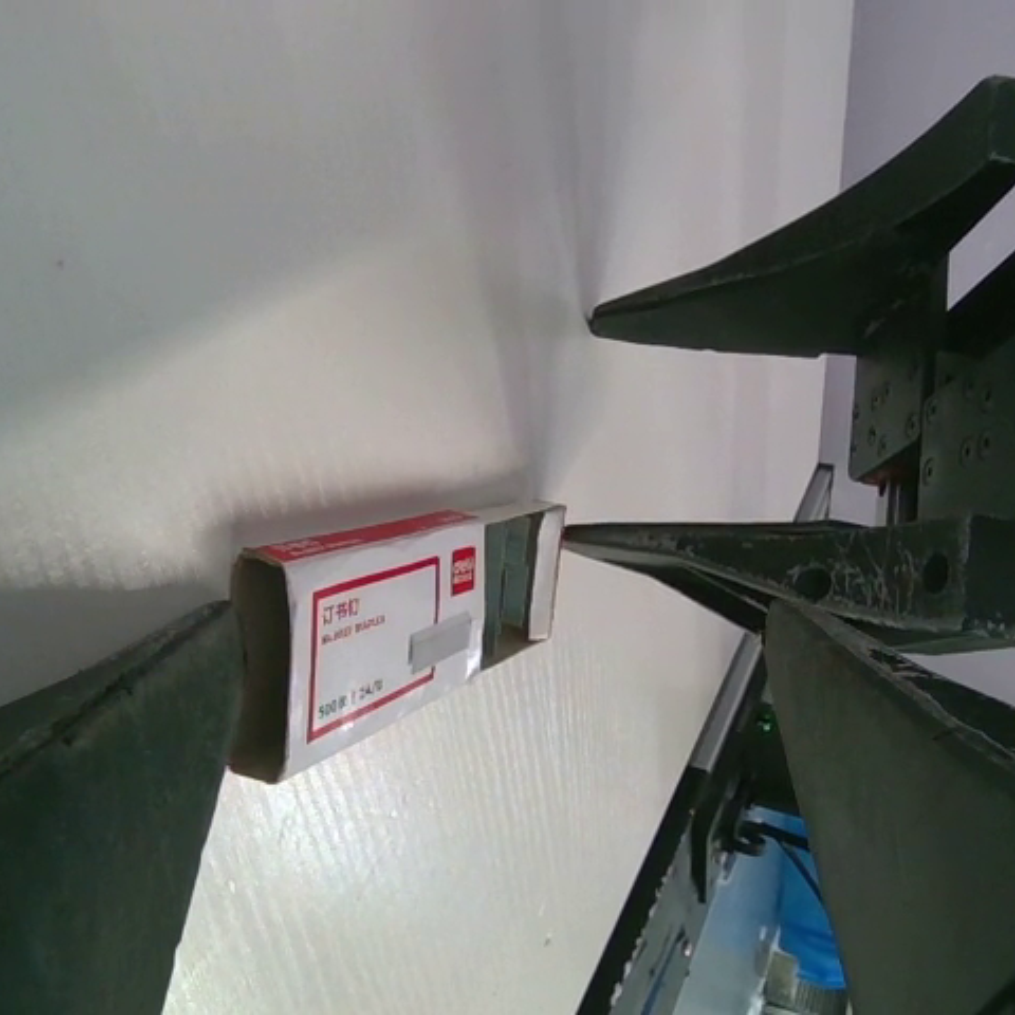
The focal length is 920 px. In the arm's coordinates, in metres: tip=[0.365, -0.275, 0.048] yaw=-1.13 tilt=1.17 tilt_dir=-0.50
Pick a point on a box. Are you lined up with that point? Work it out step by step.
Box: pixel (383, 607)
Going straight down, the gripper lands at: (346, 588)
Gap right in the picture ≈ 0.010 m
Gap up in the picture ≈ -0.008 m
Picture right, in the arm's axes = (cos(yaw), sin(yaw)) = (cos(-1.13), sin(-1.13)) = (0.427, -0.904)
Picture up, in the arm's axes = (-sin(yaw), cos(yaw)) = (0.904, 0.427)
Move = gap right * picture right + gap up * picture up = 0.010 * (0.427, -0.904) + (-0.008) * (0.904, 0.427) = (-0.003, -0.012) m
Goal = tip + move = (0.365, -0.275) + (-0.003, -0.012) = (0.362, -0.287) m
Length of the move = sqrt((-0.003)^2 + (-0.012)^2) = 0.012 m
Lined up (within 0.02 m)? 0.012 < 0.02, so yes
